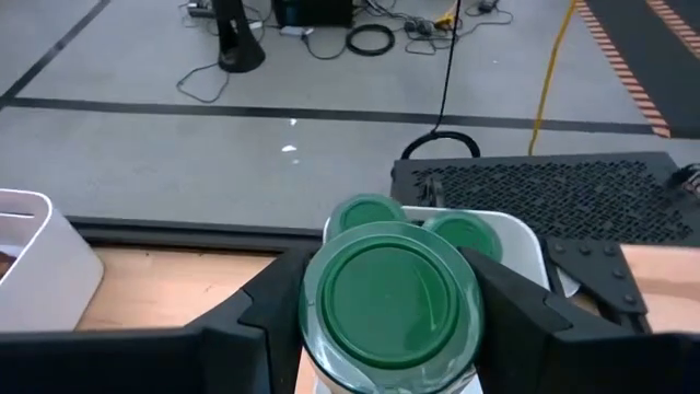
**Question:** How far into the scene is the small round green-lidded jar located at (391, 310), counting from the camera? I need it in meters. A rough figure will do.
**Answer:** 0.09 m

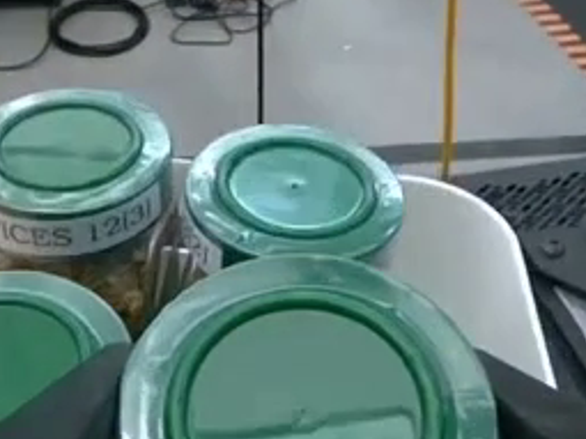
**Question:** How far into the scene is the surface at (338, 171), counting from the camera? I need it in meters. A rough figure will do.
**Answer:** 0.16 m

